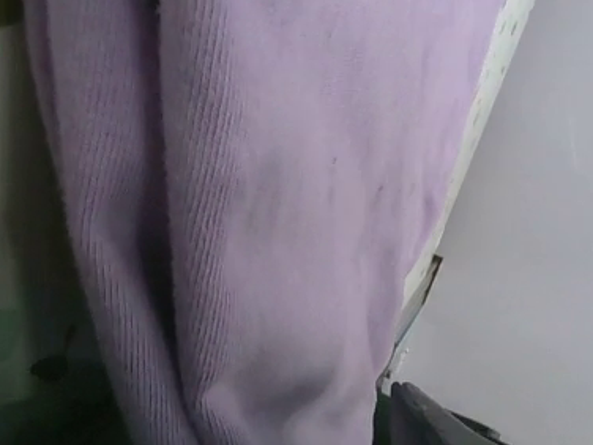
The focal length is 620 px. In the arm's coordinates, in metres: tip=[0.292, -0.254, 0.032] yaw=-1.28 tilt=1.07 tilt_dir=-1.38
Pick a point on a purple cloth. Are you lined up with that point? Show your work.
Purple cloth: pixel (256, 71)
Where the gripper would land, going straight down: (170, 340)
Offset right in the picture: about 0.010 m
Offset up in the picture: about 0.079 m
Picture right, in the arm's axes = (cos(yaw), sin(yaw)) = (cos(-1.28), sin(-1.28)) = (0.287, -0.958)
Picture up, in the arm's axes = (-sin(yaw), cos(yaw)) = (0.958, 0.287)
Move = offset right * picture right + offset up * picture up = 0.010 * (0.287, -0.958) + 0.079 * (0.958, 0.287) = (0.079, 0.013) m
Target = tip + move = (0.292, -0.254) + (0.079, 0.013) = (0.371, -0.241) m
Length of the move = sqrt(0.079^2 + 0.013^2) = 0.080 m
Lined up (within 0.02 m)? 0.080 >= 0.02, so no
